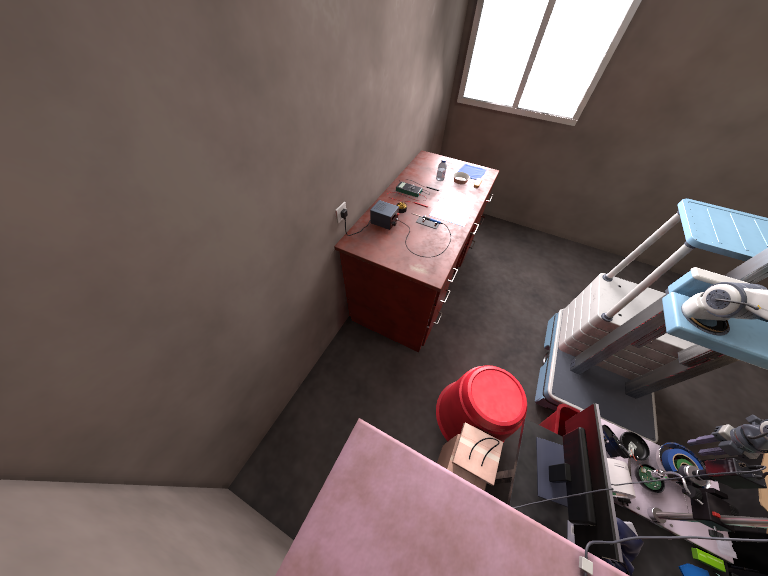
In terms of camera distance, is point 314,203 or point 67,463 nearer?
point 67,463

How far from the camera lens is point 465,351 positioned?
6.383 feet

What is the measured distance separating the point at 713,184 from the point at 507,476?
8.283 feet

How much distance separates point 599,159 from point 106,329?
299.2 cm

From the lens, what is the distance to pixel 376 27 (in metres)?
1.103

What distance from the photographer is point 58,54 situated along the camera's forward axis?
1.426 feet

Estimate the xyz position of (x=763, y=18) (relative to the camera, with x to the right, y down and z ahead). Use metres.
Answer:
(1.963, -1.394, 1.402)

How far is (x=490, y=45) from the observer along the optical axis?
76.86 inches

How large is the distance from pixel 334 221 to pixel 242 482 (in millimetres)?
1481

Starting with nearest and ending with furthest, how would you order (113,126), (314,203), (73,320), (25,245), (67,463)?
(25,245) → (113,126) → (73,320) → (67,463) → (314,203)

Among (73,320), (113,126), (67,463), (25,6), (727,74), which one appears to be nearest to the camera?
(25,6)

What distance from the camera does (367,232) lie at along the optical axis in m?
1.536

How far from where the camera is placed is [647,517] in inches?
35.15

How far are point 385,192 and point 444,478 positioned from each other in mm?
1569

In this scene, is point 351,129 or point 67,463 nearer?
point 67,463

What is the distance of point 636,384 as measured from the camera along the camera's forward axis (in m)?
1.514

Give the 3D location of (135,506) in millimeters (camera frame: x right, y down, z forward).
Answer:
(-716, 630, 781)

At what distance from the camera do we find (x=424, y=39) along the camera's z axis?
150.3 cm

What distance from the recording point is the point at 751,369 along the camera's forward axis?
190.4 cm

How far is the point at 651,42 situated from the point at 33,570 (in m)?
3.130

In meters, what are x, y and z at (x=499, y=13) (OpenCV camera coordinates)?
(0.776, -1.844, 1.820)

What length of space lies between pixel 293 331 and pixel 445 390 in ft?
3.386
